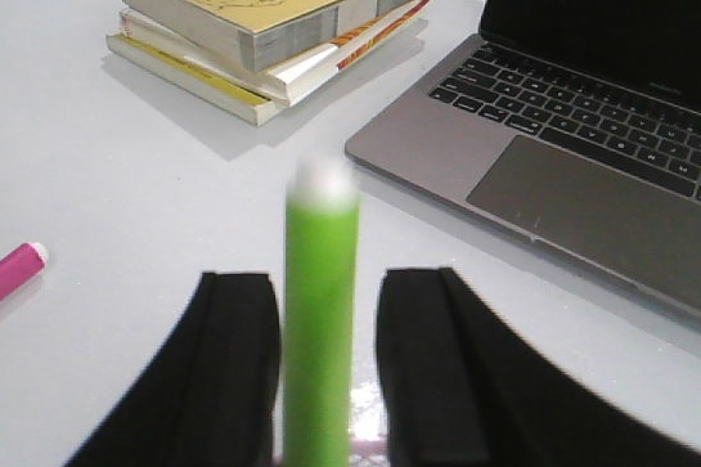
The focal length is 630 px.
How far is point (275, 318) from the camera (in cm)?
10.3
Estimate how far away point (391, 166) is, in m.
0.39
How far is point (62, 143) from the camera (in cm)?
40.1
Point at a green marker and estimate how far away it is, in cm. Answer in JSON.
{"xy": [322, 198], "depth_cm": 10.5}
